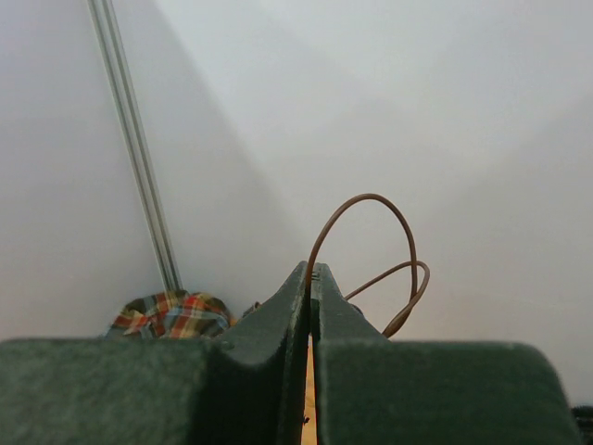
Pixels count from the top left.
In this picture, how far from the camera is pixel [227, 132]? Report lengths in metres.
It's roughly 0.773 metres from the lens.
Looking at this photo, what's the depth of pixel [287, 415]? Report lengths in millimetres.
Close to 66 millimetres.
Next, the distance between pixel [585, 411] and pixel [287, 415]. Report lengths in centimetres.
Looks like 73.1 centimetres.
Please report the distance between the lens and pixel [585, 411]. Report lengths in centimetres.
57.9 centimetres.
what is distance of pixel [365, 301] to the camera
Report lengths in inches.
Depth: 29.7 inches.
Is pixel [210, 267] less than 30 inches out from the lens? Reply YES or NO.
NO
